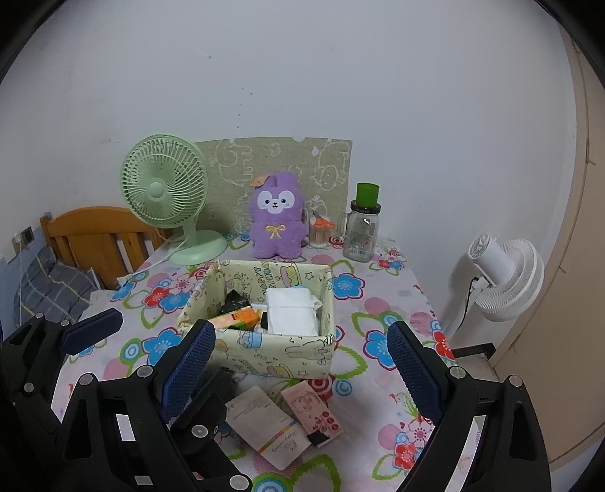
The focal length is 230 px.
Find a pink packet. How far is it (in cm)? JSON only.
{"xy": [312, 413], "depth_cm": 24.7}
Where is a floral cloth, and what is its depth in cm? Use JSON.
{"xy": [382, 303], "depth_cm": 44.0}
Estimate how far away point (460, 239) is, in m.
0.669
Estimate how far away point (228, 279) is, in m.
0.393
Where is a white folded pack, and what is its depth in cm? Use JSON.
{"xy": [291, 316], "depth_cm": 30.3}
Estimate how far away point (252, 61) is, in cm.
43.3
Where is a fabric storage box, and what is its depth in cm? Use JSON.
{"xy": [265, 352], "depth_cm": 25.8}
